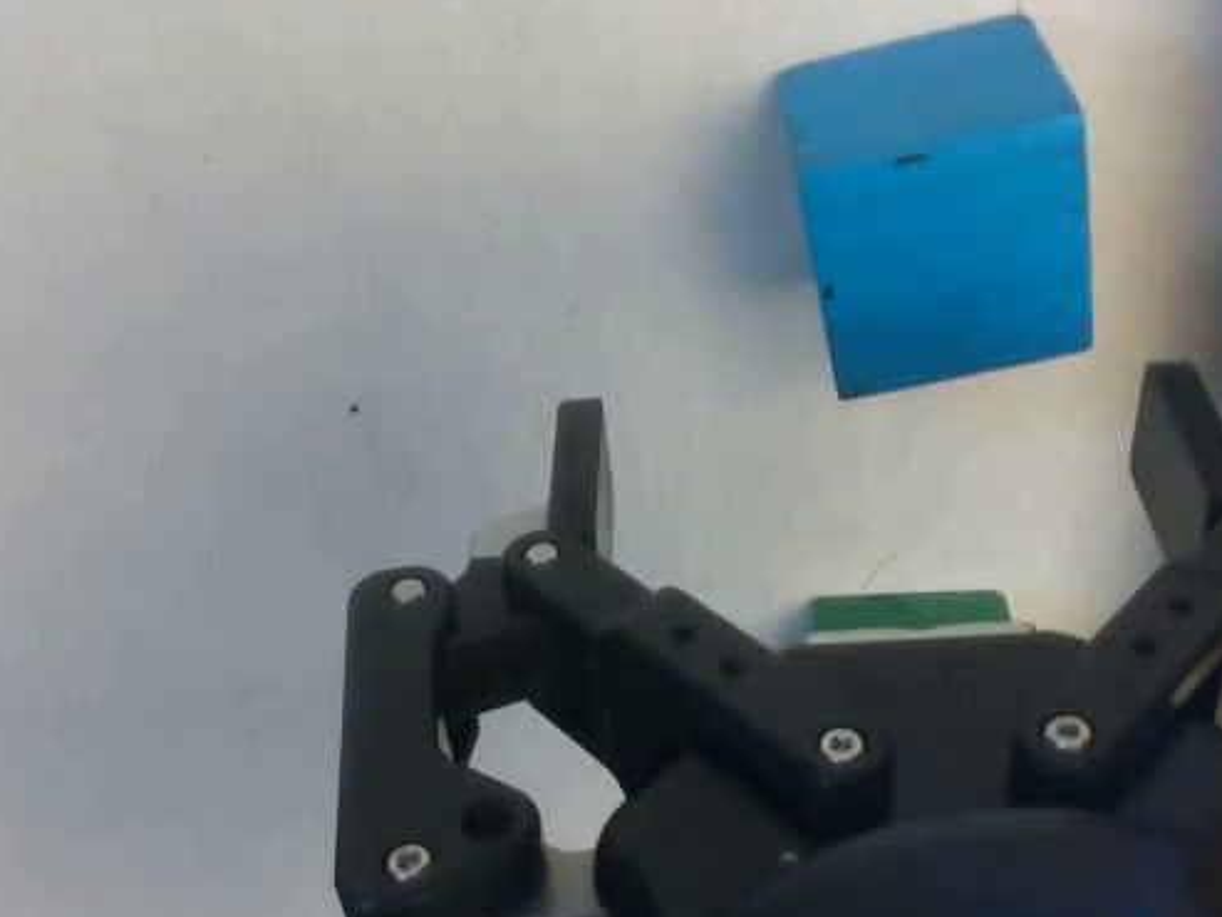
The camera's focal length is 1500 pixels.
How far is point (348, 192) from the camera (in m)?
0.32
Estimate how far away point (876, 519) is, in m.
0.38
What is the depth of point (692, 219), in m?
0.33
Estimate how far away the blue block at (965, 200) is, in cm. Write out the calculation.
Physical size ~ 5.1 cm
Edges: (803, 233), (1089, 175)
Apparent size = sqrt((1089 - 803)**2 + (233 - 175)**2) = 292 px
Depth = focal length * physical size / apparent size = 1500 * 5.1 / 292 = 26.2 cm
